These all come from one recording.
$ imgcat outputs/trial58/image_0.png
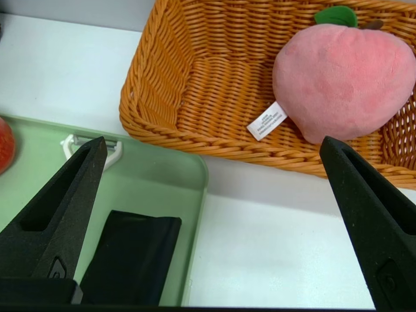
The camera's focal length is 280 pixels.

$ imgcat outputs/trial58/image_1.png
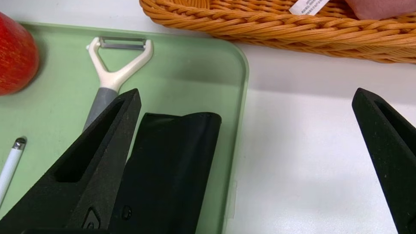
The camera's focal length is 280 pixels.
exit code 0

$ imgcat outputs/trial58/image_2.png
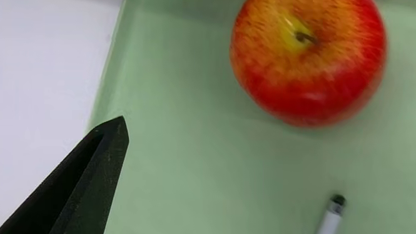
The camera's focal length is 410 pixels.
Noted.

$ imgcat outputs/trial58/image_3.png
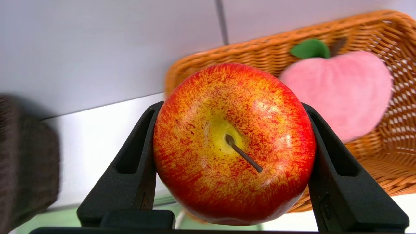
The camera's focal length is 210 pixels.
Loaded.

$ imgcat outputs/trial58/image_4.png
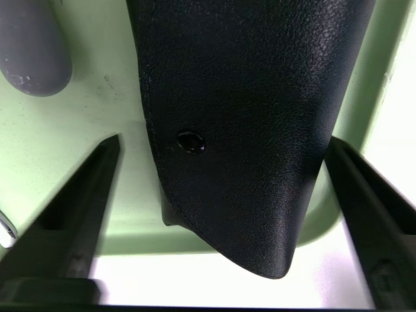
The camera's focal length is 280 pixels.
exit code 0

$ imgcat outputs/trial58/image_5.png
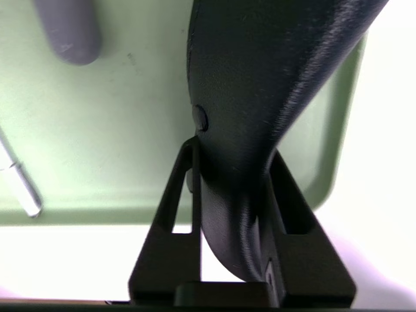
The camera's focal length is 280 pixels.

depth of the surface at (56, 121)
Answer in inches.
about 6.7 in
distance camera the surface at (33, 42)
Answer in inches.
about 5.8 in
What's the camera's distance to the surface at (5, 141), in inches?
about 7.1 in
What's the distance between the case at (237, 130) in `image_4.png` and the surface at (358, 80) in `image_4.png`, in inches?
about 2.5 in
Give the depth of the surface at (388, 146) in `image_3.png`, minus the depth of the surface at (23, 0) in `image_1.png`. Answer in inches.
-2.9 in
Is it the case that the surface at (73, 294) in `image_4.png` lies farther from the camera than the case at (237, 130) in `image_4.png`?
no
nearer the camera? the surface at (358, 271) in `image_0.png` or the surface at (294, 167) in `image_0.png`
the surface at (294, 167) in `image_0.png`
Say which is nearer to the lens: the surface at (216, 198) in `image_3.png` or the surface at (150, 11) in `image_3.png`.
the surface at (216, 198) in `image_3.png`
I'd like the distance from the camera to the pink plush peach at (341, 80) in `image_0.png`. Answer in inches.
about 9.8 in
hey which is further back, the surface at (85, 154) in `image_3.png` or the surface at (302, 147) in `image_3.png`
the surface at (85, 154) in `image_3.png`
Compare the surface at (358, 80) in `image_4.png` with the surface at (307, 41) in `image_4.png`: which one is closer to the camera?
the surface at (307, 41) in `image_4.png`
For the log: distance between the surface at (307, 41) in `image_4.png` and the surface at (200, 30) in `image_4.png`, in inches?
about 1.2 in
